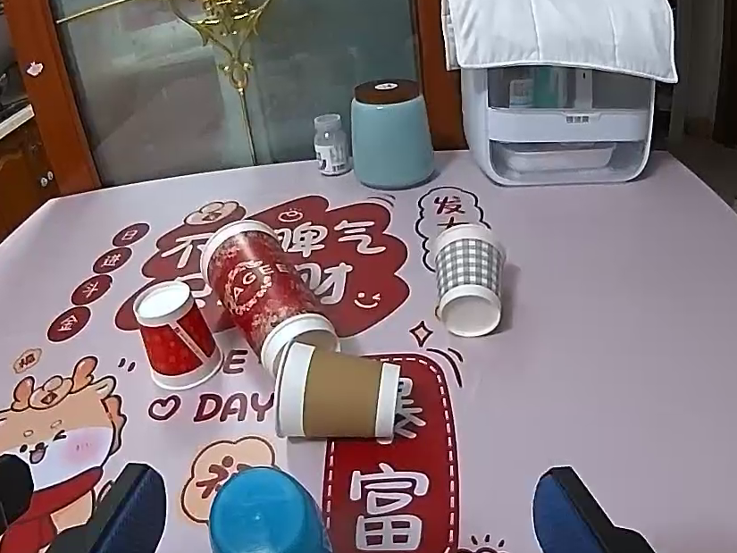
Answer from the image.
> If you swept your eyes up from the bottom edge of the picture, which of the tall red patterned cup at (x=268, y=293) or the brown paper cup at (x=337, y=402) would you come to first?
the brown paper cup
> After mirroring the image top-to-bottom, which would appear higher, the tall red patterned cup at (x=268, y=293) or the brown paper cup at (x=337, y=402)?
the brown paper cup
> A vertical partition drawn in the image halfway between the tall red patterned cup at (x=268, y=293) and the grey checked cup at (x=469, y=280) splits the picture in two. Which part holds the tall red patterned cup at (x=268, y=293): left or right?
left
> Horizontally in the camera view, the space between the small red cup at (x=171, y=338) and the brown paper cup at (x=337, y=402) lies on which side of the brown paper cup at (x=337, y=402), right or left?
left
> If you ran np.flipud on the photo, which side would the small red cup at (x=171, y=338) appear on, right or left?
left
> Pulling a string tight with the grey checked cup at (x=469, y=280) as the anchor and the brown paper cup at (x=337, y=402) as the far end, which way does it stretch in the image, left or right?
left
